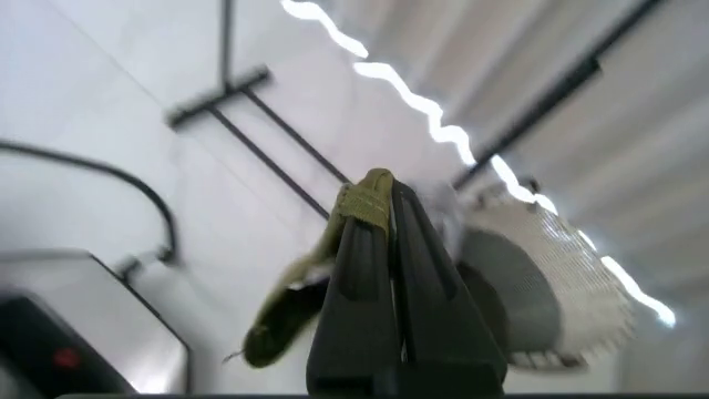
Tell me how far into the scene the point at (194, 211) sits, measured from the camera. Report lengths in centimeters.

97.0 centimeters.

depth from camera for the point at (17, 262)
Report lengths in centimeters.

57.5 centimeters.

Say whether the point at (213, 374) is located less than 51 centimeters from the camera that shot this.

No.

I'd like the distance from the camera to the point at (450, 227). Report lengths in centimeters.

61.1 centimeters.

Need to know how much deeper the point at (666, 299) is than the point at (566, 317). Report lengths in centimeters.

48.0 centimeters.

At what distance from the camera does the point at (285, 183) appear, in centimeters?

109.7 centimeters.

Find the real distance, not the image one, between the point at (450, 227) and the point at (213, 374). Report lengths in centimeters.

63.0 centimeters.

